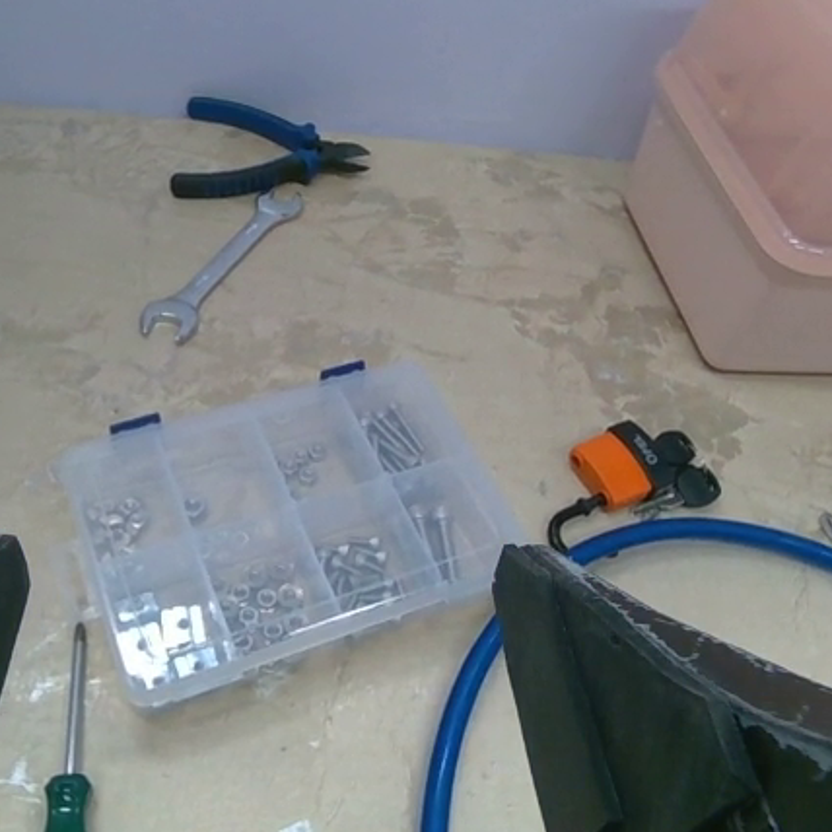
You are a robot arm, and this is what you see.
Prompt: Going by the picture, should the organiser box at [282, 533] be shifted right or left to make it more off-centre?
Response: left

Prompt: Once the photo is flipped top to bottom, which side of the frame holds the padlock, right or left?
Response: right

